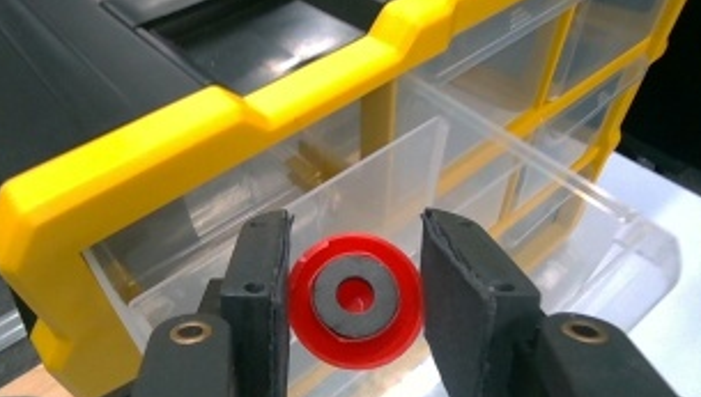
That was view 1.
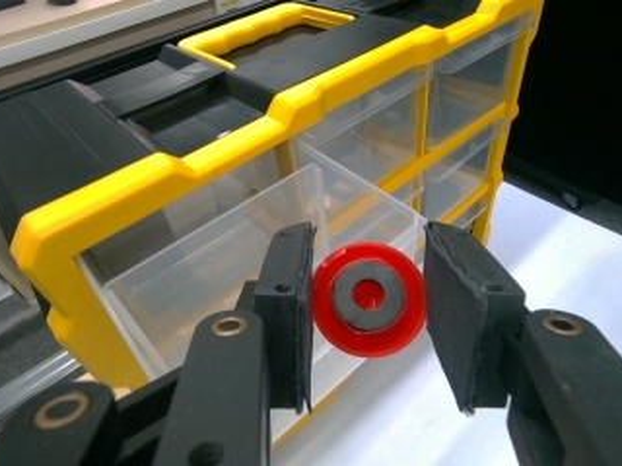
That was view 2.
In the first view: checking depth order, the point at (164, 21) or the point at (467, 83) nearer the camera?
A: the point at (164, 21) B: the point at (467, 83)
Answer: A
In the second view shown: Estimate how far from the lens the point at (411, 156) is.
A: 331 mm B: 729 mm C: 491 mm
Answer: A
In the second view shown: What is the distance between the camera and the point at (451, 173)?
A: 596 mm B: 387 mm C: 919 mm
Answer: B
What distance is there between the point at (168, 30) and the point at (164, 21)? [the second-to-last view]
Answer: 3 mm
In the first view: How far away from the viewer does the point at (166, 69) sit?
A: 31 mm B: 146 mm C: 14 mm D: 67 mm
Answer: B
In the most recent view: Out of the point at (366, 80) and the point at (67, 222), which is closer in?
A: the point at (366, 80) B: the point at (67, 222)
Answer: B
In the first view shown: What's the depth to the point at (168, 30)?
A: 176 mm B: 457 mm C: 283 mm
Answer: A
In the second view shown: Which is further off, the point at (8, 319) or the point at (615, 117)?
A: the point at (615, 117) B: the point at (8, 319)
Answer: B
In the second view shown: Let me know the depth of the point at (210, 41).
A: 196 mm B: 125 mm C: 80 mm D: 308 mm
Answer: D
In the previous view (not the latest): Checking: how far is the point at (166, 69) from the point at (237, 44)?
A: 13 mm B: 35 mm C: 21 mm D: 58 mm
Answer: B
